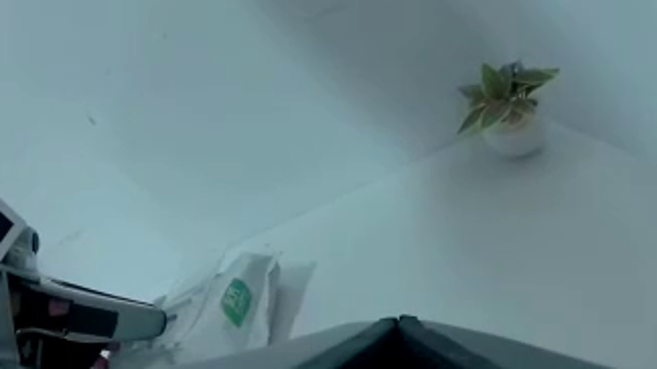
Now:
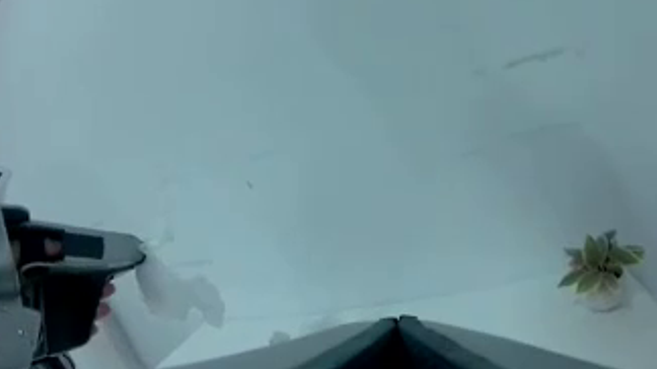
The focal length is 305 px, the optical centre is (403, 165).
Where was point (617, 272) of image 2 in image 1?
[530, 102]
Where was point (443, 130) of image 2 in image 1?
out of view
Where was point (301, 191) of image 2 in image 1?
[149, 105]
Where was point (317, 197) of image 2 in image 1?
[167, 107]
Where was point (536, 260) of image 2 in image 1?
[437, 127]
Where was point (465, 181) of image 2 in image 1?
[331, 43]
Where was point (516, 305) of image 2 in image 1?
[420, 179]
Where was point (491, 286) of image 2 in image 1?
[392, 170]
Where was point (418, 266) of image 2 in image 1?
[301, 164]
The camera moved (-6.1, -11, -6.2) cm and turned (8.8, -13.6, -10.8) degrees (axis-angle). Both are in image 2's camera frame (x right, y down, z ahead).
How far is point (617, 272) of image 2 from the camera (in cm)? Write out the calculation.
Match in image 1: (530, 102)
Lens distortion: too large to triangulate
Depth by eye ≈ 29.0 cm
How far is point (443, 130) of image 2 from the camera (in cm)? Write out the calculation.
Match in image 1: out of view, so can't triangulate
Depth by eye ≈ 39.8 cm
